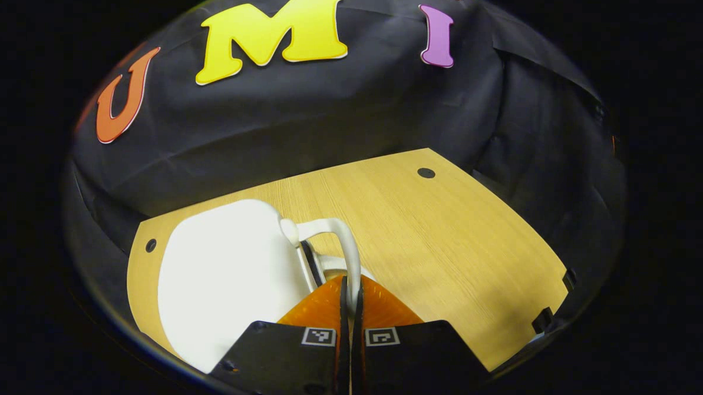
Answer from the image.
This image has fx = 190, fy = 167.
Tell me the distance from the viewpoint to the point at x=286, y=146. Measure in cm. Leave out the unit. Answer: 40.6
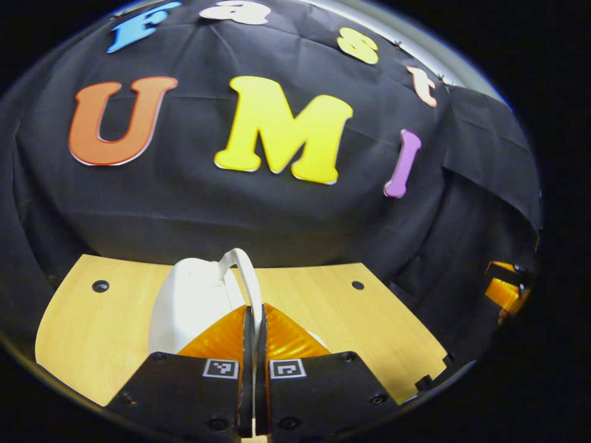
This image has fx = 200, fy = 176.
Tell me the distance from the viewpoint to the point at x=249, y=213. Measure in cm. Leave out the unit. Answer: 49.1
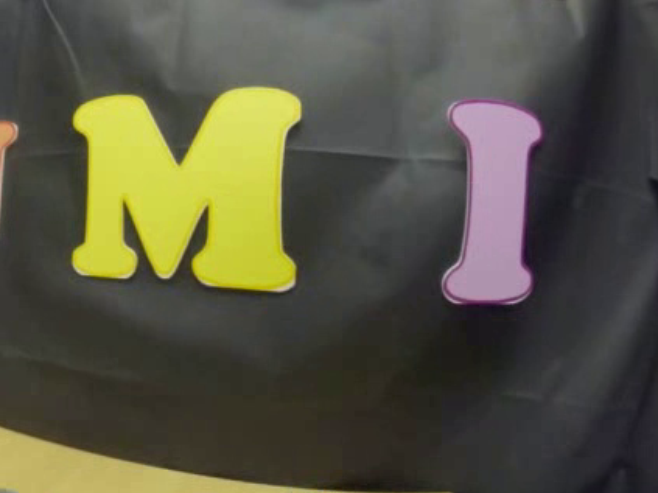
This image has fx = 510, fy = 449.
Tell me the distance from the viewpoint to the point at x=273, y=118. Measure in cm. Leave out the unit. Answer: 70.2
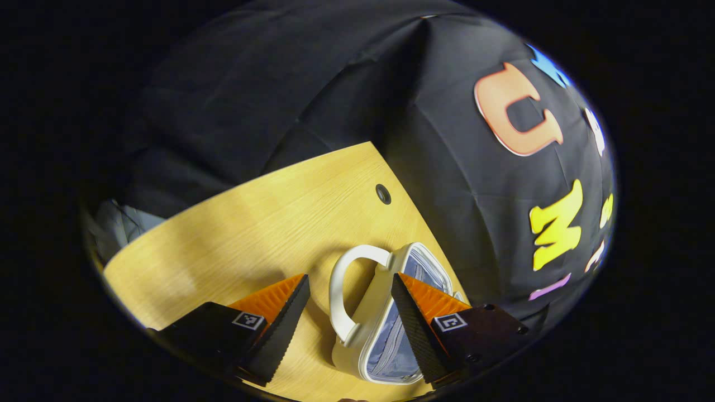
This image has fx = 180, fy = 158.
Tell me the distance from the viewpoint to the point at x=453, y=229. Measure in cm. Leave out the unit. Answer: 48.6
